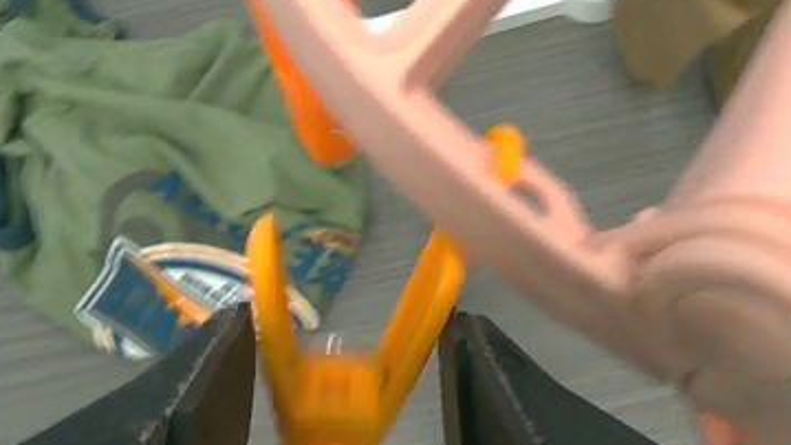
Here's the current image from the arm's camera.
> how far to the clip at pixel (324, 421) from the fingertips
[cm] Digits only.
1.5
